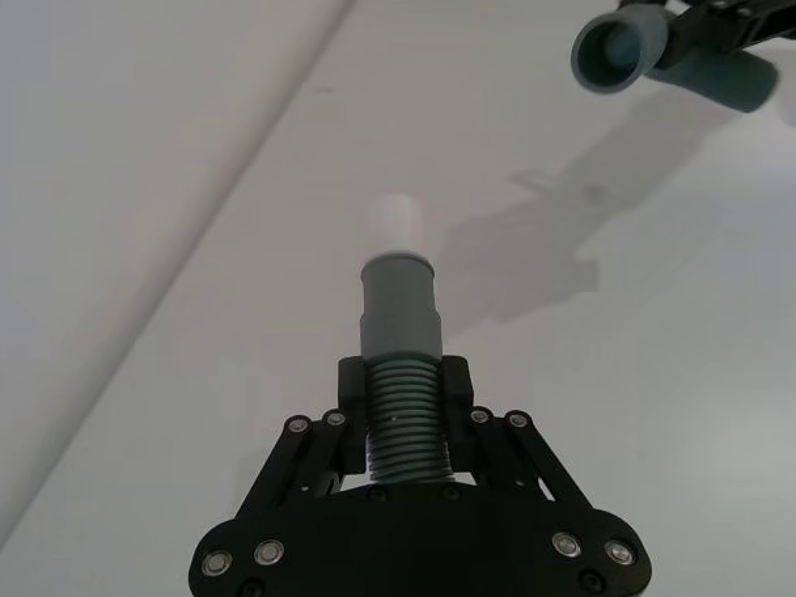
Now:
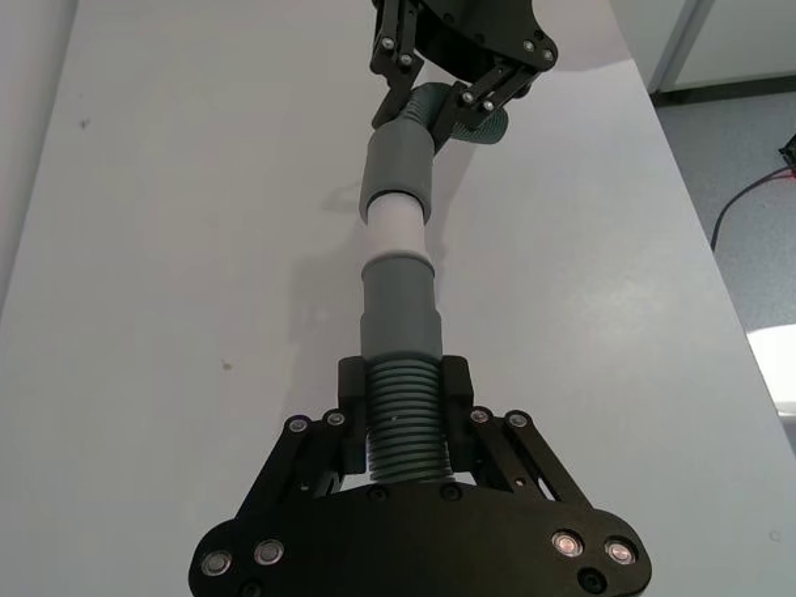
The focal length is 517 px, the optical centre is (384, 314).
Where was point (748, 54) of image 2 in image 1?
out of view
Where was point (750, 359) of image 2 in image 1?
out of view
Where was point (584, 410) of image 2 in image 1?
[753, 473]
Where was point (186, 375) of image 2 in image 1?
[355, 308]
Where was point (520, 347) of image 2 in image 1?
[692, 387]
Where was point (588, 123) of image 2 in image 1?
out of view
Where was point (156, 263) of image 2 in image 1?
[358, 214]
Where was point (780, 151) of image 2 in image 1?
out of view
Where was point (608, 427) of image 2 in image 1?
[780, 501]
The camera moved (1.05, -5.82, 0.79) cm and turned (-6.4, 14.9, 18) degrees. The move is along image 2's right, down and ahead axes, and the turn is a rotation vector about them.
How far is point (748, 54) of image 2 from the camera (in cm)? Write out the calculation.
Match in image 1: out of view, so can't triangulate
Estimated depth ≈ 145.8 cm
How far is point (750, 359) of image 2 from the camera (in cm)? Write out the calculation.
Match in image 1: out of view, so can't triangulate
Estimated depth ≈ 32.7 cm
